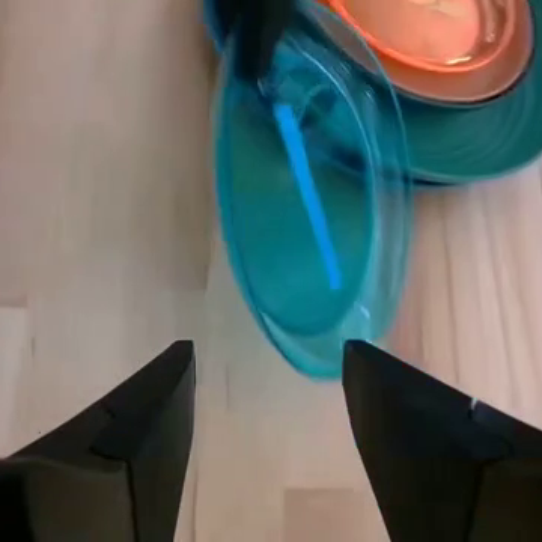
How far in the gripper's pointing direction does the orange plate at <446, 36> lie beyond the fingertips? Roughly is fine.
11 in
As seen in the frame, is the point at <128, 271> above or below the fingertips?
Above
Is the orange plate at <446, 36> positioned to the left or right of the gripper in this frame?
Right
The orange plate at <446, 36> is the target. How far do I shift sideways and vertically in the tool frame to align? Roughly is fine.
5 in right / 4 in up
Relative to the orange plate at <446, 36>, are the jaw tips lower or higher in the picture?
Lower
